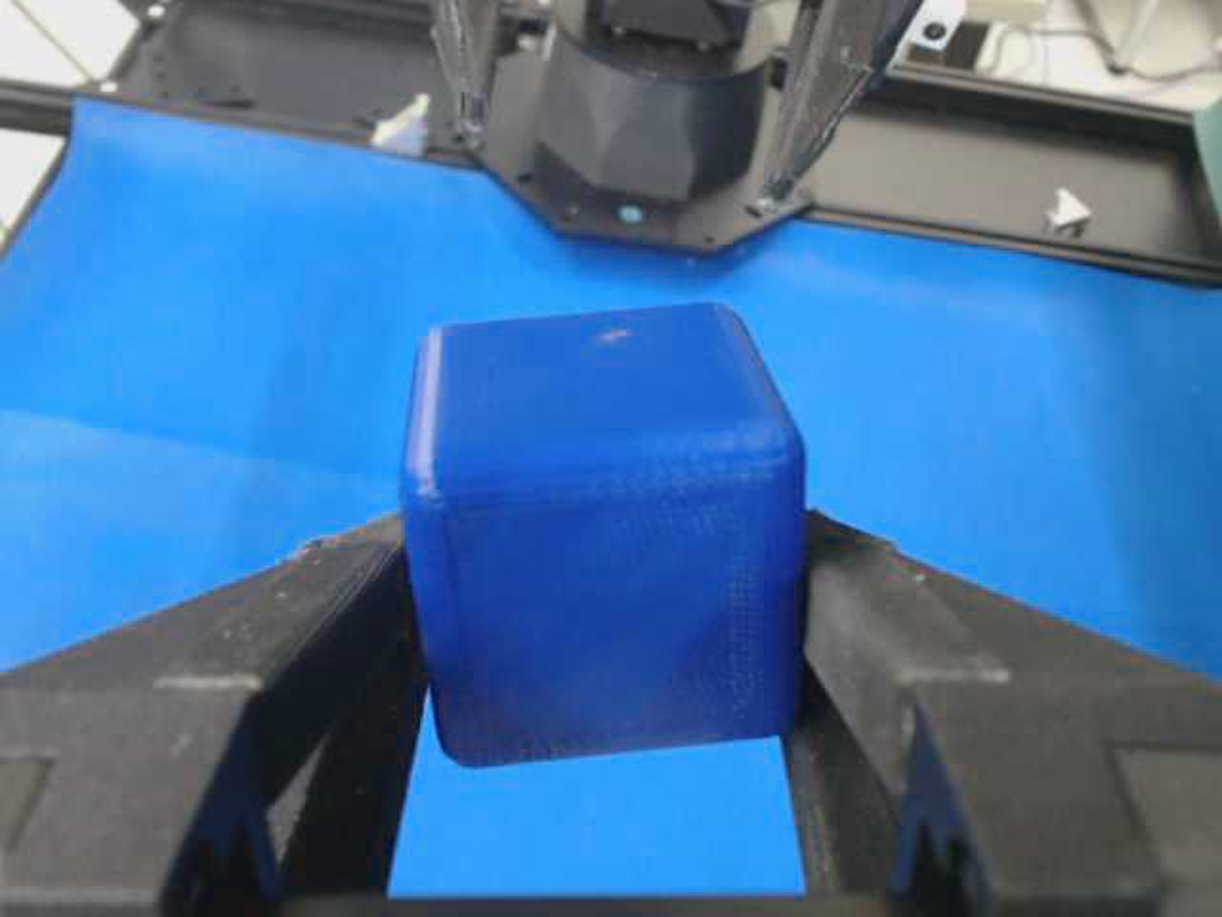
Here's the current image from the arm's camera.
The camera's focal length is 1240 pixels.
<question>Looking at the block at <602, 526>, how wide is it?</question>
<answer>38 mm or so.</answer>
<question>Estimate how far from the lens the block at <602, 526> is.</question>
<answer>About 114 mm.</answer>
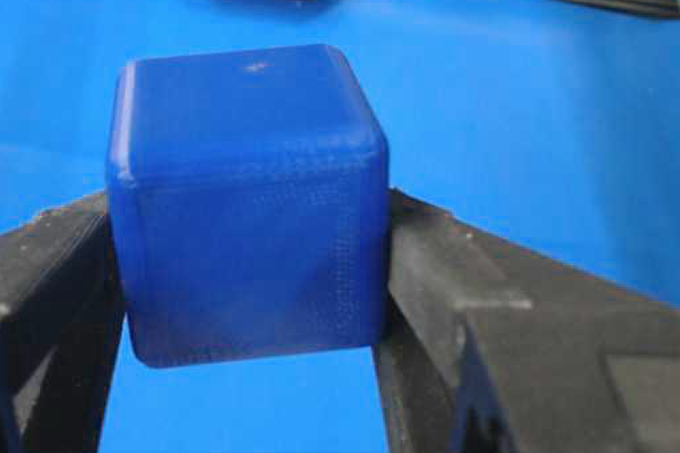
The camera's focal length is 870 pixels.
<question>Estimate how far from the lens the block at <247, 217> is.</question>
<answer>About 121 mm.</answer>
